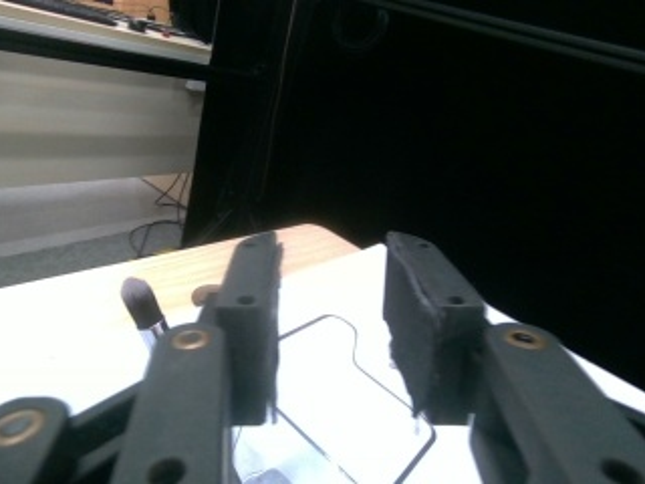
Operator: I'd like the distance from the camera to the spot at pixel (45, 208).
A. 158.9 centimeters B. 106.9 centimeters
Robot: A
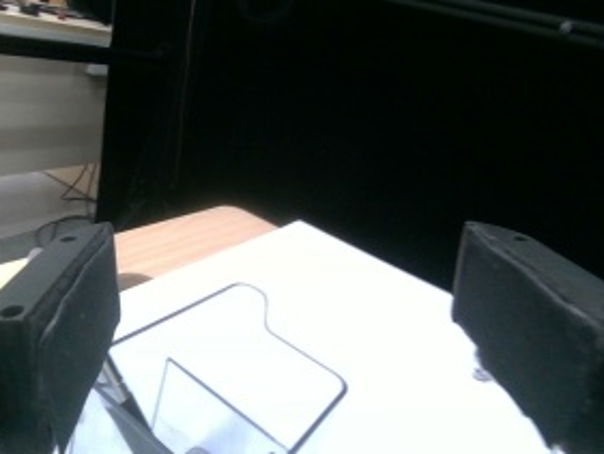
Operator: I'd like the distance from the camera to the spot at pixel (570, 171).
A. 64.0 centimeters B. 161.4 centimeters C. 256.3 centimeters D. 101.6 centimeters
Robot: D
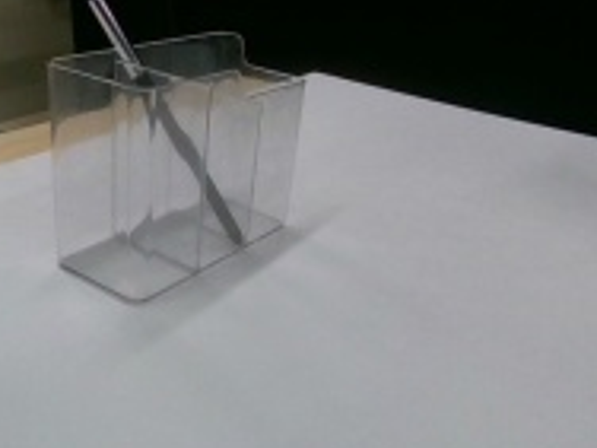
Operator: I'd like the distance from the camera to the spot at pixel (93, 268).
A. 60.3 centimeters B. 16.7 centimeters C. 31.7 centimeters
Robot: C
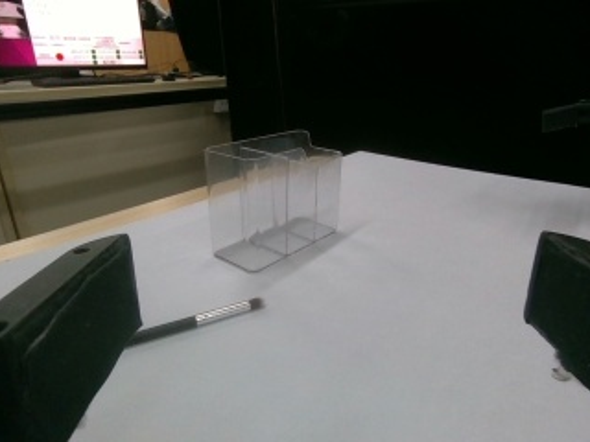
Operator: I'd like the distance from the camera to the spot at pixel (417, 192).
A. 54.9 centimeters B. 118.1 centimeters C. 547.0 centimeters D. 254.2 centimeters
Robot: A
